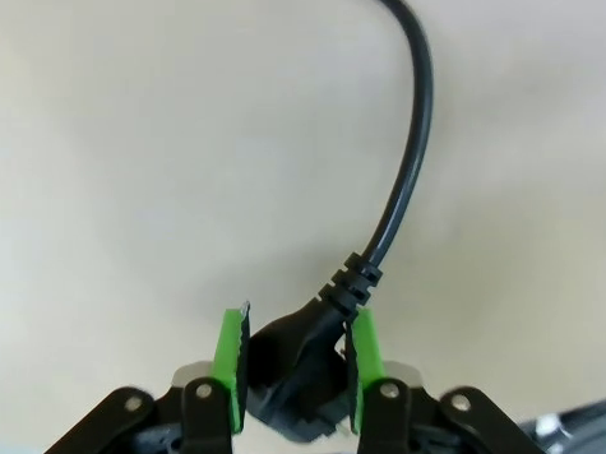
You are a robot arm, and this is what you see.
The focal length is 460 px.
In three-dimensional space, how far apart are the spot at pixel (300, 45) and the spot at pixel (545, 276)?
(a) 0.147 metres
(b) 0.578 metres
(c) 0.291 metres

(a) 0.147 metres

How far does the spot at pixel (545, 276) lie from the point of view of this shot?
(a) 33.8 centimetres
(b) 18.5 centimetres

(b) 18.5 centimetres

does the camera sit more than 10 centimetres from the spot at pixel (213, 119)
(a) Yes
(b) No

(a) Yes

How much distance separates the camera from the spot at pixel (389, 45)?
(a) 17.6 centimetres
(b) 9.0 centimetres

(a) 17.6 centimetres

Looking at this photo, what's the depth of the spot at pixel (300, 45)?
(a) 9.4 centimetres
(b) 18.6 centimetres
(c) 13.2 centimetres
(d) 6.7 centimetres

(b) 18.6 centimetres

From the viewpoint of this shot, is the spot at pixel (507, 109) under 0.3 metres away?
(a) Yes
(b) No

(a) Yes

